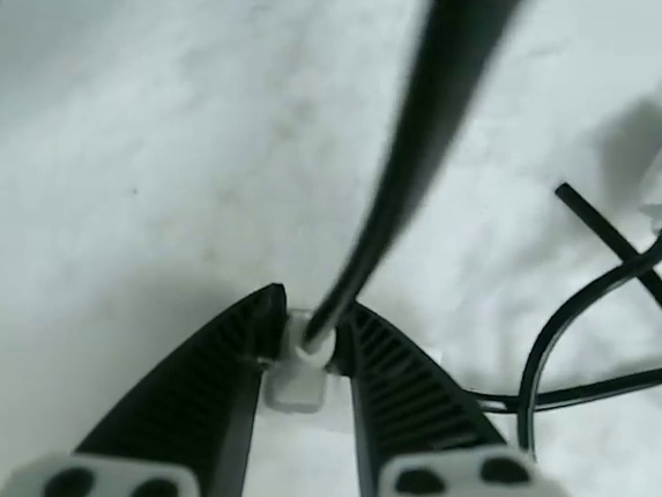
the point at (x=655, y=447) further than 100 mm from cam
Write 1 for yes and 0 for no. 1
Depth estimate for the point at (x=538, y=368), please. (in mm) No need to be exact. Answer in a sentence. Its depth is about 150 mm.
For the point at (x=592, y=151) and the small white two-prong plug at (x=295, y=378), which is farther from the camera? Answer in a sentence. The point at (x=592, y=151) sits farther back.
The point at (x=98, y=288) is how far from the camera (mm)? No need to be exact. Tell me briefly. Roughly 153 mm from the viewpoint.
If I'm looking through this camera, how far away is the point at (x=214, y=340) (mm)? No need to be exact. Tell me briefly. Looks like 111 mm.
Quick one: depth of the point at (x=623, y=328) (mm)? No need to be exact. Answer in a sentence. I'd estimate 159 mm.
